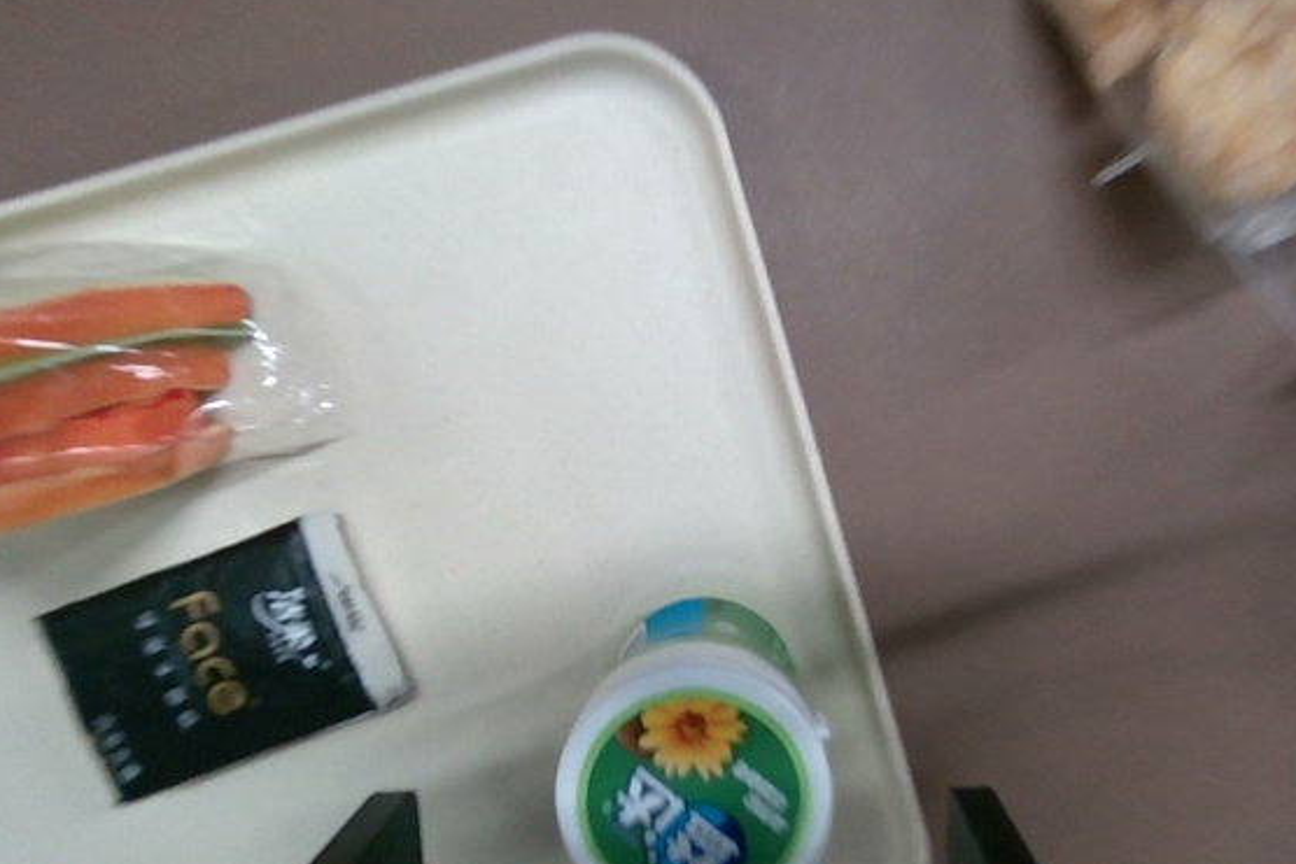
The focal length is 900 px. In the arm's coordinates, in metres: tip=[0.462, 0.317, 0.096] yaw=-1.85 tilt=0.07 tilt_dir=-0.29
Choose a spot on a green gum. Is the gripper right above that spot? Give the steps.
Green gum: pixel (693, 788)
Where the gripper would land: (699, 759)
Error right in the picture ≈ -0.002 m
Error up in the picture ≈ -0.006 m
Picture right, in the arm's axes = (cos(yaw), sin(yaw)) = (cos(-1.85), sin(-1.85)) = (-0.276, -0.961)
Picture up, in the arm's axes = (-sin(yaw), cos(yaw)) = (0.961, -0.276)
Move = error right * picture right + error up * picture up = -0.002 * (-0.276, -0.961) + (-0.006) * (0.961, -0.276) = (-0.005, 0.004) m
Target = tip + move = (0.462, 0.317) + (-0.005, 0.004) = (0.457, 0.321) m
Length of the move = sqrt((-0.005)^2 + 0.004^2) = 0.006 m
Lined up (within 0.02 m)? 0.006 < 0.02, so yes
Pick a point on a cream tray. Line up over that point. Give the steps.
Cream tray: pixel (530, 350)
Where the gripper would land: (699, 759)
Error right in the picture ≈ -0.050 m
Error up in the picture ≈ 0.088 m
Picture right, in the arm's axes = (cos(yaw), sin(yaw)) = (cos(-1.85), sin(-1.85)) = (-0.276, -0.961)
Picture up, in the arm's axes = (-sin(yaw), cos(yaw)) = (0.961, -0.276)
Move = error right * picture right + error up * picture up = -0.050 * (-0.276, -0.961) + 0.088 * (0.961, -0.276) = (0.098, 0.024) m
Target = tip + move = (0.462, 0.317) + (0.098, 0.024) = (0.560, 0.341) m
Length of the move = sqrt(0.098^2 + 0.024^2) = 0.101 m
Already lined up (within 0.02 m)? 0.101 >= 0.02, so no
